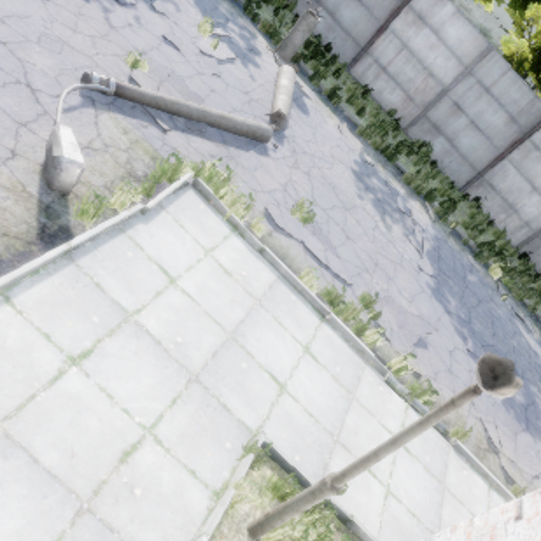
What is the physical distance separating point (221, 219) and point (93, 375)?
389 centimetres

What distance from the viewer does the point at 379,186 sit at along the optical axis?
579 inches

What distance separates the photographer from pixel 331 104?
53.7 feet

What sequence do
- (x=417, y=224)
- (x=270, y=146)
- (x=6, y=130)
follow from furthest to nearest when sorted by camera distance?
(x=417, y=224) > (x=270, y=146) > (x=6, y=130)

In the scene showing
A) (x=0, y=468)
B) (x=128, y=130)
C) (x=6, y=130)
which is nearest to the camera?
(x=0, y=468)

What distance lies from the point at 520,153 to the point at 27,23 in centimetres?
1553

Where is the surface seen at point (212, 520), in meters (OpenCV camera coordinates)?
(-0.55, 2.41, 5.26)

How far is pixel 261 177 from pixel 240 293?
11.1ft

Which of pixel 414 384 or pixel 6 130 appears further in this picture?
pixel 414 384

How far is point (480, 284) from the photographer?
1526 centimetres

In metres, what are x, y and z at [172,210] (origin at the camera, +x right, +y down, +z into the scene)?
(-1.41, -0.84, 8.20)

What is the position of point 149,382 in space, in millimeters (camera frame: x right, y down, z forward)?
(-1296, 1222, 6006)

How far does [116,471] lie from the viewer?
5.12 m

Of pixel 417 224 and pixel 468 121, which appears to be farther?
pixel 468 121

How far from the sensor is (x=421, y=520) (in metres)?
7.45

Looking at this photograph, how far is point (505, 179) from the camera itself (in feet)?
63.0

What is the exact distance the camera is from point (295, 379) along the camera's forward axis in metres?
7.62

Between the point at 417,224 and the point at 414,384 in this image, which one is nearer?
the point at 414,384

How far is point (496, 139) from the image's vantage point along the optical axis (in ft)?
62.1

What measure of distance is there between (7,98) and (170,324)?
3.64 m

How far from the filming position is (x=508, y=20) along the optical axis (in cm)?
7123

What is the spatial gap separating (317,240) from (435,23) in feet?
37.6

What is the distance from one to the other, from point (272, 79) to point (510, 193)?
9849 mm
